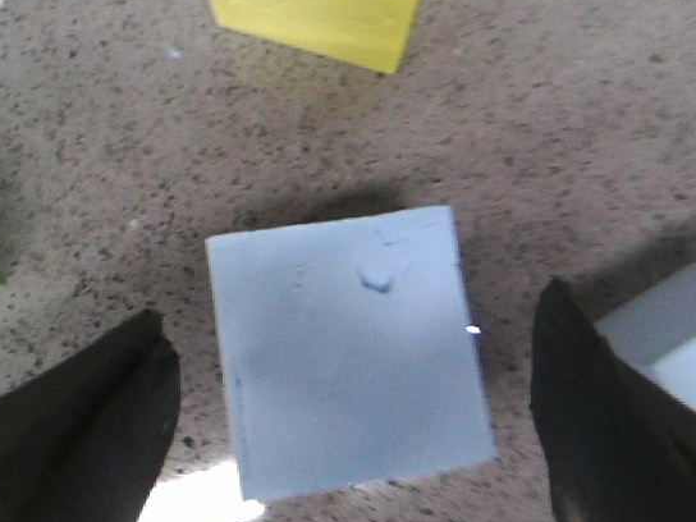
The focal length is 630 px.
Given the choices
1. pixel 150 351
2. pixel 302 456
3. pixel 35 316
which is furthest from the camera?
pixel 35 316

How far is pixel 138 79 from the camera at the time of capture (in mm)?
209

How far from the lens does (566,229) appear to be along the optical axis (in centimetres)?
21.2

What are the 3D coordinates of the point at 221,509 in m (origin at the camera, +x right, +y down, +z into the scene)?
(-0.039, 0.076, 0.201)

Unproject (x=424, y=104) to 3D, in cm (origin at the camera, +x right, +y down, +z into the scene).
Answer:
(2.6, -5.4, 21.3)

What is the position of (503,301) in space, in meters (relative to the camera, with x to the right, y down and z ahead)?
(0.052, 0.013, 0.210)

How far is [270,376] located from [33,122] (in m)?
0.126

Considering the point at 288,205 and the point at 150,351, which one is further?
the point at 288,205

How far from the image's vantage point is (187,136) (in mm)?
208

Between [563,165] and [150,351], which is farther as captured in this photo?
[563,165]

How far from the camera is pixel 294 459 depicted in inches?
5.70

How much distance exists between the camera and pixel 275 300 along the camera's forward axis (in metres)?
0.147

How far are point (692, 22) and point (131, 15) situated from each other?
0.198m

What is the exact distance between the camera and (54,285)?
202mm

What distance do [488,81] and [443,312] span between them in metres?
0.104

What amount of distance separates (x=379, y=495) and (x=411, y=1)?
148mm

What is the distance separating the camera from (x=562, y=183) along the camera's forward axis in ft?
0.701

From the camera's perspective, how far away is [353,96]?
0.212 m

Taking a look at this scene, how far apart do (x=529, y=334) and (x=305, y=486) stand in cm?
9.9

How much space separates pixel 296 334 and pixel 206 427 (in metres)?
0.073

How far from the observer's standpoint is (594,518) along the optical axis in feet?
0.295

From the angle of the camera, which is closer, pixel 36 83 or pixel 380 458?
pixel 380 458

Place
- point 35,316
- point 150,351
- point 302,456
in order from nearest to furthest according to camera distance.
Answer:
point 150,351 → point 302,456 → point 35,316
